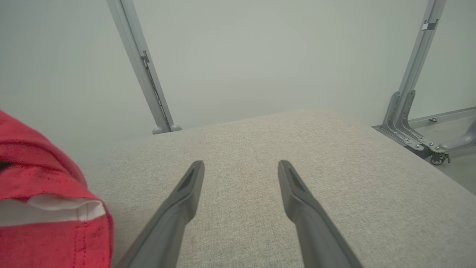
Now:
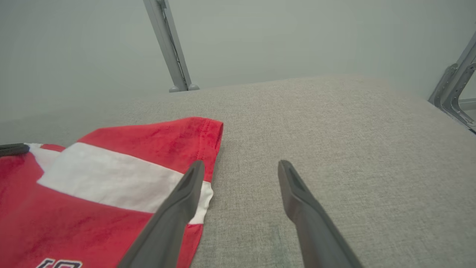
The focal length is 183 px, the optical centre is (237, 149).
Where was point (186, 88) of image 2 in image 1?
[169, 128]
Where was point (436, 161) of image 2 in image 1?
[371, 174]
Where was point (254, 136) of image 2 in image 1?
[230, 167]
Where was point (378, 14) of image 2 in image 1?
[326, 59]
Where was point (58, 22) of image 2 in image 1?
[46, 75]
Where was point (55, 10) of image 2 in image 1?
[44, 66]
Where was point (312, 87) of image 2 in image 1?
[276, 123]
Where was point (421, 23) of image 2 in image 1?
[362, 63]
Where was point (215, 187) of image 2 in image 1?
[198, 212]
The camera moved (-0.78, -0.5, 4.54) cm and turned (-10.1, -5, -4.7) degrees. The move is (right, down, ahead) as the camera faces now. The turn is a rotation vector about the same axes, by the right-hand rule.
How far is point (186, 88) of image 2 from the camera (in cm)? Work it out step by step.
Same point in image 1: (169, 128)
Lens distortion: small
With the camera's turn undone = (169, 128) rotated by (10.1, 5, 4.7) degrees = (188, 90)
Shift in x = 188 − 186 = 2 px, too small to triangulate
Depth ≈ 68.9 cm
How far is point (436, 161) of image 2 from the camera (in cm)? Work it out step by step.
Same point in image 1: (371, 174)
Lens distortion: too large to triangulate
Depth ≈ 17.3 cm
